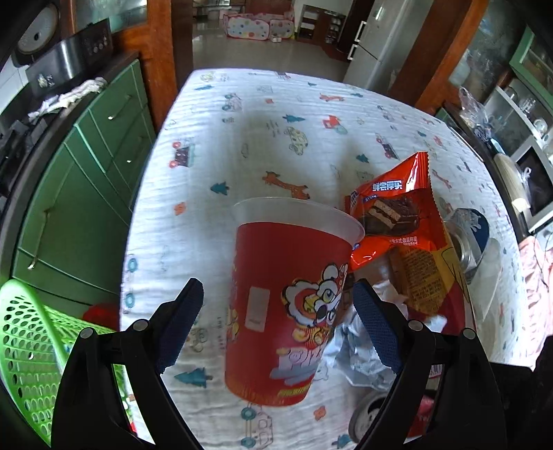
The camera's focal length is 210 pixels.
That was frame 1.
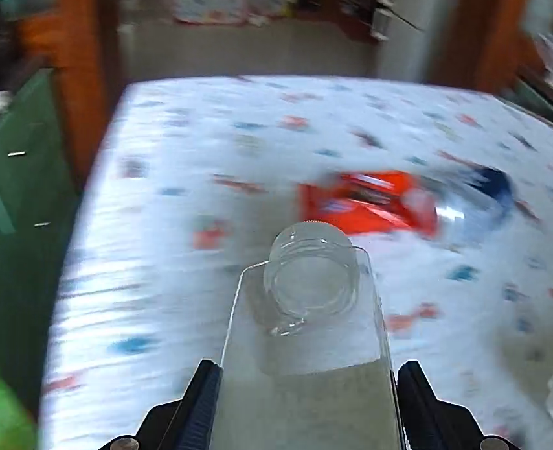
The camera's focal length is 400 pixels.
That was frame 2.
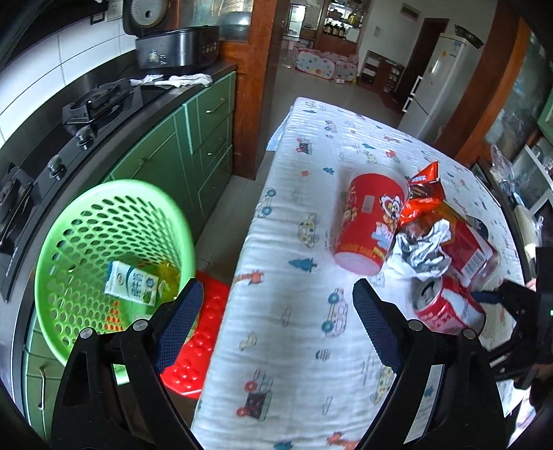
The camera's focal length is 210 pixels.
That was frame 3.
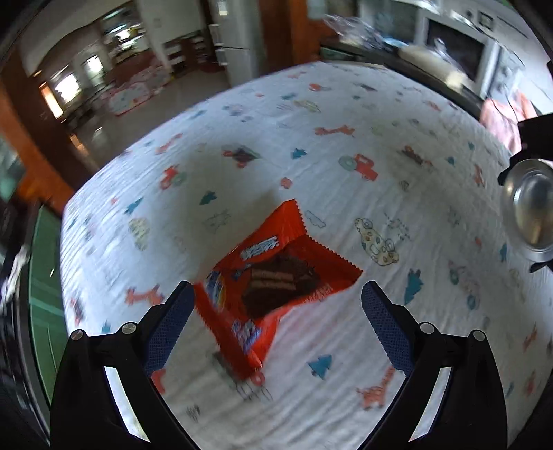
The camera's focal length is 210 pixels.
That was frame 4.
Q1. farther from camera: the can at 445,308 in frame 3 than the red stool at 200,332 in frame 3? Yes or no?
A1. No

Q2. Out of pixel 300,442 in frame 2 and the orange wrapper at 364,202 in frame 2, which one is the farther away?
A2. The orange wrapper at 364,202 in frame 2

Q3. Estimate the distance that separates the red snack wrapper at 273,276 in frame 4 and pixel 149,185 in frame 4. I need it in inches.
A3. About 8.3 in

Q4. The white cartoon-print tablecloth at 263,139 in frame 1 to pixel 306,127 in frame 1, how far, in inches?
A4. About 2.6 in

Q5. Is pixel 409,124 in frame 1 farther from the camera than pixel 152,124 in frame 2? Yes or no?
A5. No

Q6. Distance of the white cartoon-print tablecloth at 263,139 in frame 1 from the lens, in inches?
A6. About 9.5 in

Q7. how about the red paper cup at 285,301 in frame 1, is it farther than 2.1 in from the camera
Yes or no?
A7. Yes

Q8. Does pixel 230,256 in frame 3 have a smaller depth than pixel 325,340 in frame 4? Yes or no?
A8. No

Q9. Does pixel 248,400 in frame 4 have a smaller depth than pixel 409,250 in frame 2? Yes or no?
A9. Yes

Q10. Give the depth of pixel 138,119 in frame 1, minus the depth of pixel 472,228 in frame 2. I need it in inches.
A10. 11.7 in

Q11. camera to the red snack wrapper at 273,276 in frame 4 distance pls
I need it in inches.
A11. About 4.8 in

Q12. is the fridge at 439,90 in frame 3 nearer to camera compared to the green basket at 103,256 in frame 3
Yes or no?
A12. No

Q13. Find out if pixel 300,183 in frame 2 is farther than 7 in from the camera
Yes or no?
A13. Yes

